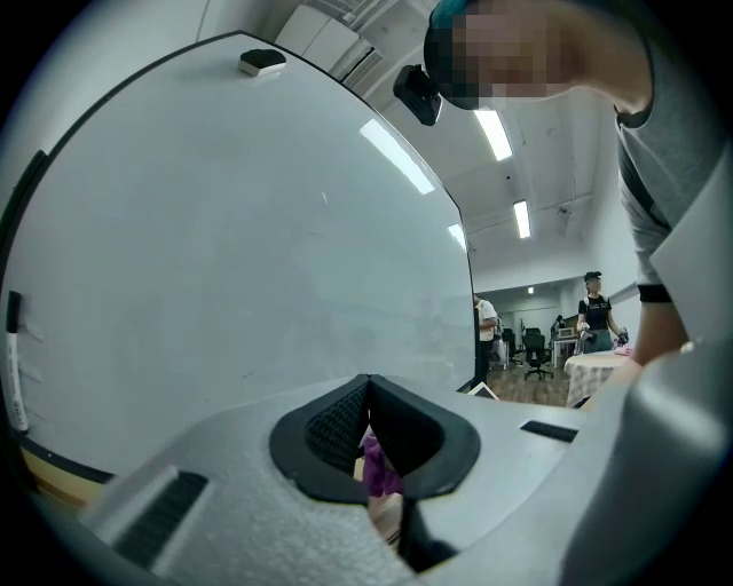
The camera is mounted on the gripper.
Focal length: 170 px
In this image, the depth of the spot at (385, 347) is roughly 11.5 in.
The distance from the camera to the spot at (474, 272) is 173.1 in.
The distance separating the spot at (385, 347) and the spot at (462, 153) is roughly 115.4 in.
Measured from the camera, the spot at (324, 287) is 8.9 in away.
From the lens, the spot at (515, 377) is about 113.4 in away.
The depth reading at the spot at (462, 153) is 75.9 in.
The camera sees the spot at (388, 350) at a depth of 11.6 in.
